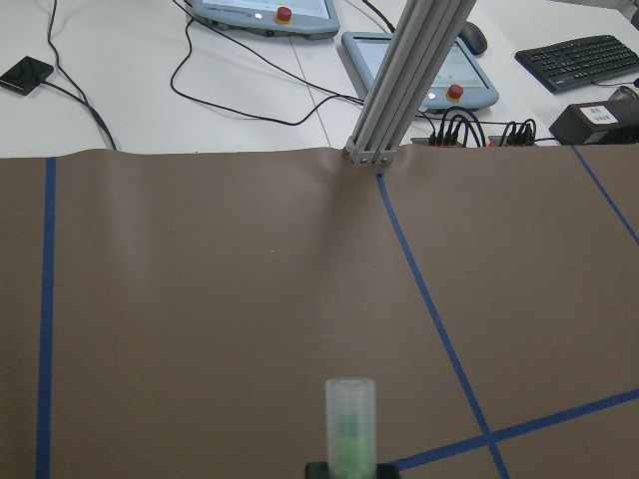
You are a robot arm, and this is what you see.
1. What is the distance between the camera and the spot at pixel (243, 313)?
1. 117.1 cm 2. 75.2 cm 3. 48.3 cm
3. 48.3 cm
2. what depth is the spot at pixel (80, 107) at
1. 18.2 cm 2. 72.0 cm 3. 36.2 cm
2. 72.0 cm
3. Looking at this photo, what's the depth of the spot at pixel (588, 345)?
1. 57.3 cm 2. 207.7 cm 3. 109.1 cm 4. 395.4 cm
1. 57.3 cm
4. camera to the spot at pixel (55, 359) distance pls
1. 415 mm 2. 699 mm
1. 415 mm
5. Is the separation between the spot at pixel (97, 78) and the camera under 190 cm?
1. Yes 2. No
1. Yes
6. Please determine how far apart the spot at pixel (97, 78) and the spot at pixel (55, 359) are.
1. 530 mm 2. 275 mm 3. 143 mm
1. 530 mm
